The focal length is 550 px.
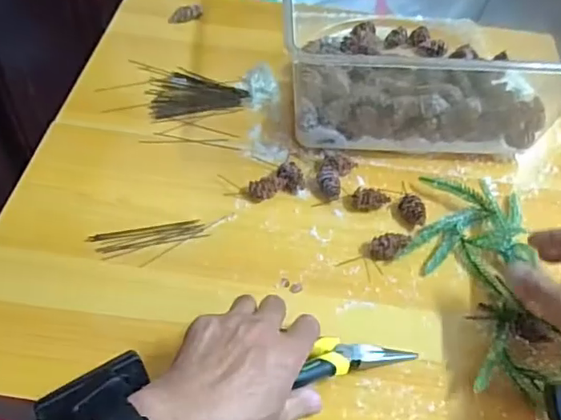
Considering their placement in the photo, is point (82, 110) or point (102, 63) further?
point (102, 63)

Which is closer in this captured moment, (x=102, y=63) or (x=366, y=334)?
(x=366, y=334)

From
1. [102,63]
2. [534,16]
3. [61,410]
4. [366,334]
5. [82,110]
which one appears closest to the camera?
[61,410]

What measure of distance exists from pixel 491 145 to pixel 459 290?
178mm

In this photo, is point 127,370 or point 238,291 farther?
point 238,291

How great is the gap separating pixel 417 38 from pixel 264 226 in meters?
0.35

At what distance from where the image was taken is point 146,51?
0.69 m

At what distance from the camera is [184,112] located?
0.63 m

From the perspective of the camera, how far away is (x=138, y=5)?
73.0 centimetres

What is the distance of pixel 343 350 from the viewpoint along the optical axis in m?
0.44

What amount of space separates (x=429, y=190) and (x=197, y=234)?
0.24 metres

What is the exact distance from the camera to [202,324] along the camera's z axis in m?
0.38

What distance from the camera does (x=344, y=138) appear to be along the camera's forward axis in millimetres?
580

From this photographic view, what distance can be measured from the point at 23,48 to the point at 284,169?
0.58m

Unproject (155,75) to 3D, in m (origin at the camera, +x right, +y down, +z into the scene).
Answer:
(-0.150, -0.162, 0.661)

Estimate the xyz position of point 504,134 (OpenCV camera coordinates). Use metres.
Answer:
(0.229, -0.078, 0.574)

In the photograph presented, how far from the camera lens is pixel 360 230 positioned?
21.23 inches

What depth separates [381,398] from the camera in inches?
17.33

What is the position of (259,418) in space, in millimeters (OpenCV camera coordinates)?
(-14, 132, 352)

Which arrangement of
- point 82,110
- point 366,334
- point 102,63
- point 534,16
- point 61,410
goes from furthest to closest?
point 534,16 > point 102,63 > point 82,110 > point 366,334 > point 61,410

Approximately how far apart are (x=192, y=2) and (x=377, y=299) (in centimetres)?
48.9

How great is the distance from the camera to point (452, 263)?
0.52 metres

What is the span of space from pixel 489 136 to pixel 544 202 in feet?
0.30
